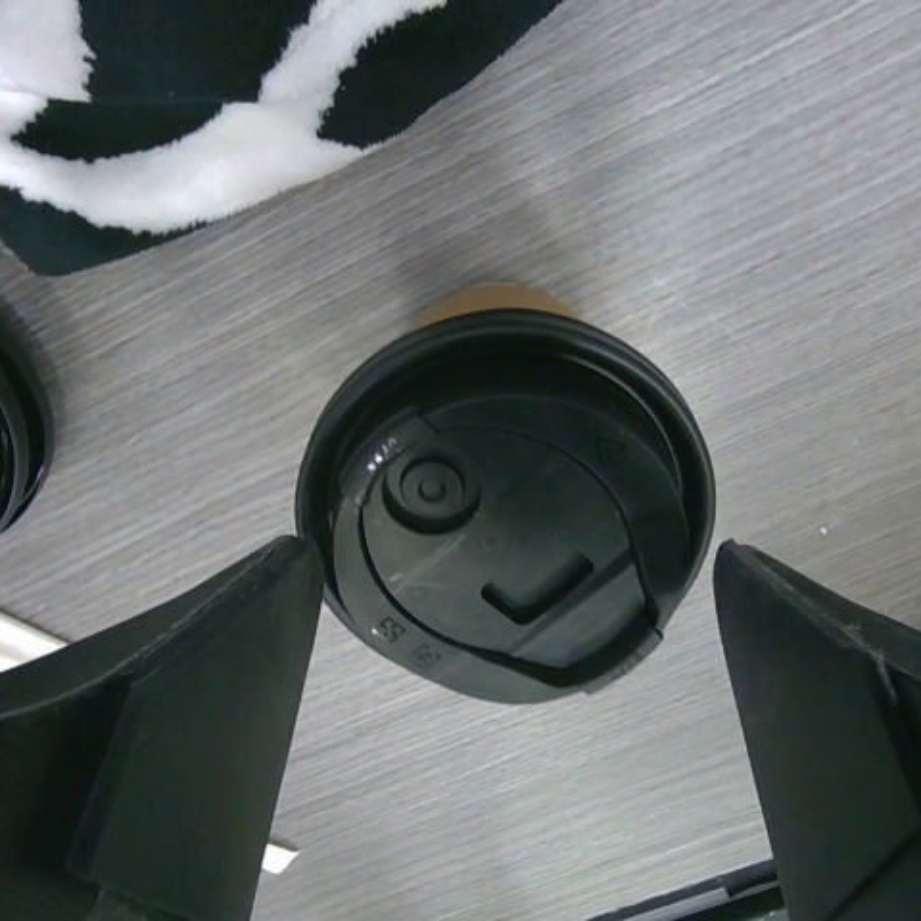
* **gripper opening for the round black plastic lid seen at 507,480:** 8 centimetres
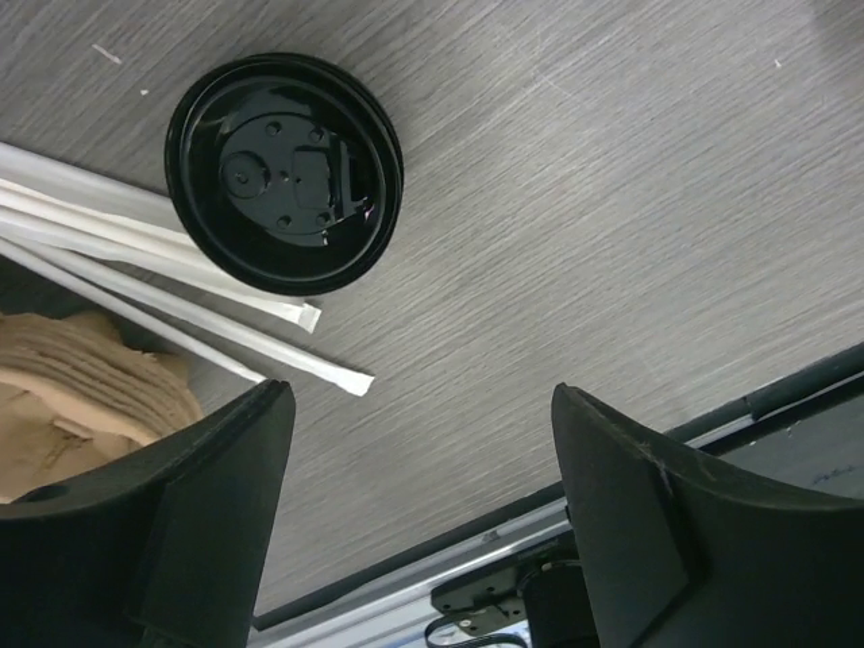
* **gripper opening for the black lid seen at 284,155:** 9 centimetres
